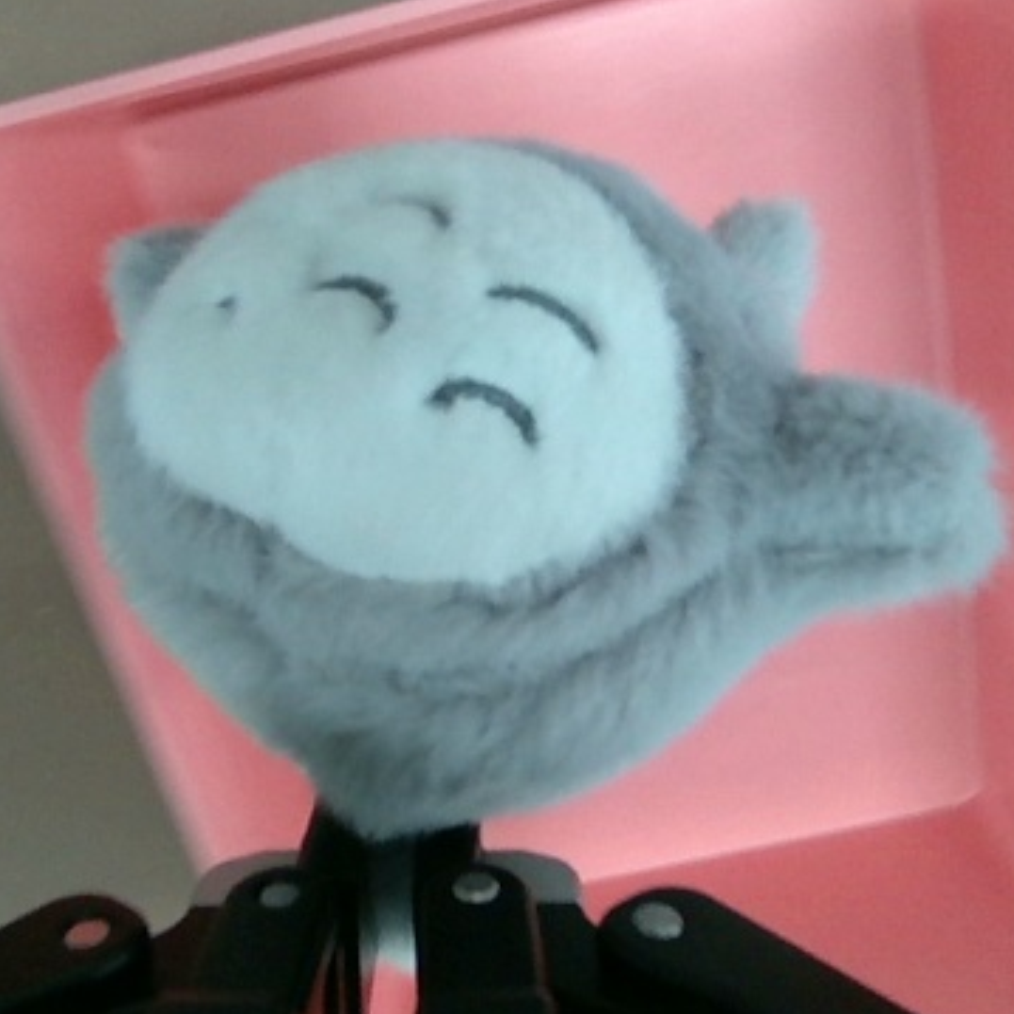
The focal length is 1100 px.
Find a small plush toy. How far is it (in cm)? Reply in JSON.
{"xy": [478, 475], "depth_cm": 10.5}
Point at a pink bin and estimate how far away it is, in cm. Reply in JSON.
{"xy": [936, 792], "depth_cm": 38.8}
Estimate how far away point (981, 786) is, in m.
0.386
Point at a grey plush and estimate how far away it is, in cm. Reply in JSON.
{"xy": [433, 701], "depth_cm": 10.9}
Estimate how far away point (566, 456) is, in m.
0.106
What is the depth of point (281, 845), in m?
0.316
